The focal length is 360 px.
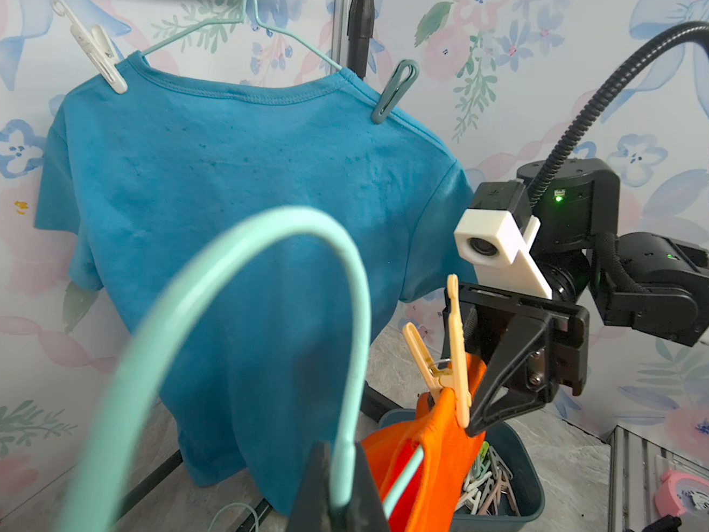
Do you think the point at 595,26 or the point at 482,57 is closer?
the point at 595,26

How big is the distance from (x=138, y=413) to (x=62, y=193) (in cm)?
48.1

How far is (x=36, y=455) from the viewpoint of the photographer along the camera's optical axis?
52.8 centimetres

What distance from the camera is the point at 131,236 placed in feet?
1.306

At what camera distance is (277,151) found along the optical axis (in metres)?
0.352

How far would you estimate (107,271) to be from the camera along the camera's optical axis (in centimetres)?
39.2

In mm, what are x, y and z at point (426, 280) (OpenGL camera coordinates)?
(79, -15, -410)

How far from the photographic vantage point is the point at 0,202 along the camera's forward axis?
1.294 ft

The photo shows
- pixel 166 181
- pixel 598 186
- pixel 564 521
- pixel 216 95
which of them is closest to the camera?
pixel 598 186

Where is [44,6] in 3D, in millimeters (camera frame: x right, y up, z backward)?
(-339, 266, -368)

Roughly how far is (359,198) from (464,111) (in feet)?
1.449

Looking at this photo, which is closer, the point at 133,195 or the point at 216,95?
the point at 216,95

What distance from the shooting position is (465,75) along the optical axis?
0.670m

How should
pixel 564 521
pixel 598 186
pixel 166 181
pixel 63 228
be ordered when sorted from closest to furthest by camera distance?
1. pixel 598 186
2. pixel 166 181
3. pixel 63 228
4. pixel 564 521

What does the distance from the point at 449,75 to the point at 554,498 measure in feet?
2.356

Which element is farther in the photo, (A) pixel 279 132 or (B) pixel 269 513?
(B) pixel 269 513

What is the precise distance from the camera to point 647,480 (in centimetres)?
67.7

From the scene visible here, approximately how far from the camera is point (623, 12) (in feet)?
1.726

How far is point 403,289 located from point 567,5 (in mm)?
501

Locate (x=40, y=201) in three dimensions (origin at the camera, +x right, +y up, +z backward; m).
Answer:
(-0.372, 0.071, -0.405)

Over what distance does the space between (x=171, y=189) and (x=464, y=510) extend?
1.980 ft

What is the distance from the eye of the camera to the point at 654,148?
56.4cm

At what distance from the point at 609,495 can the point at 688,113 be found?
0.579m
